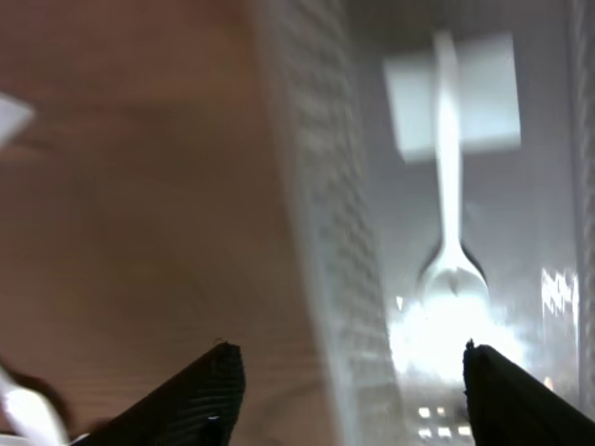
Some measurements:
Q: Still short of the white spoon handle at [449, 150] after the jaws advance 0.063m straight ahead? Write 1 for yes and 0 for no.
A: 1
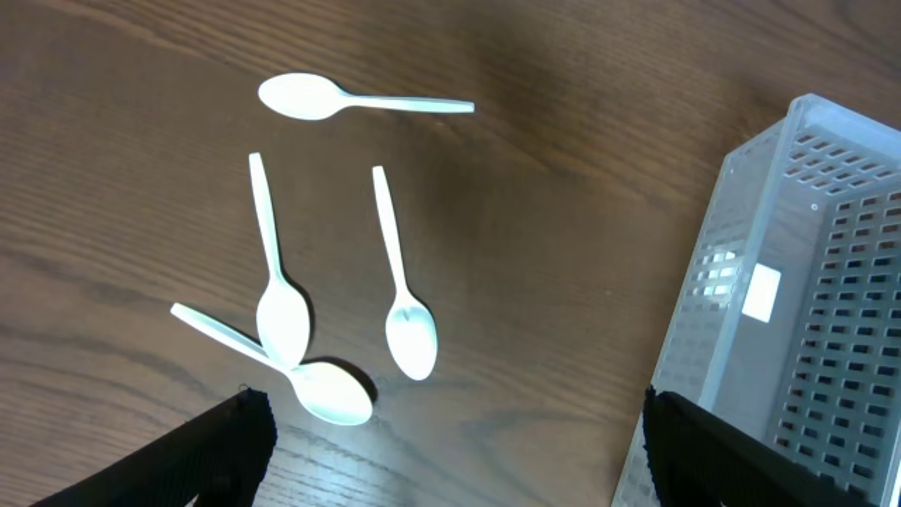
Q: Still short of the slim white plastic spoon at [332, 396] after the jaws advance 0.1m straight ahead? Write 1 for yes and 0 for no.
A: 1
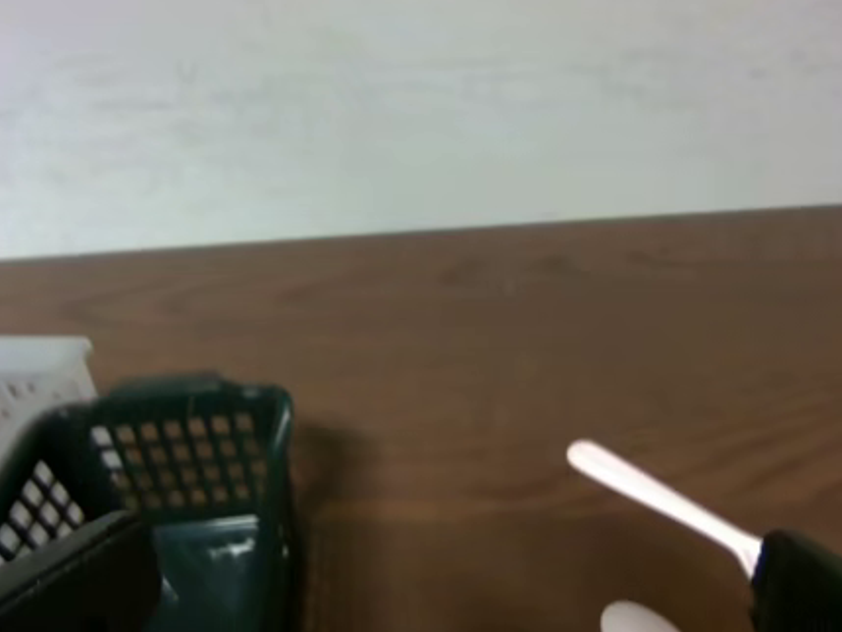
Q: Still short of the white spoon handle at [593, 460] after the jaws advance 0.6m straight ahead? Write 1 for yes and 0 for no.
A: 0
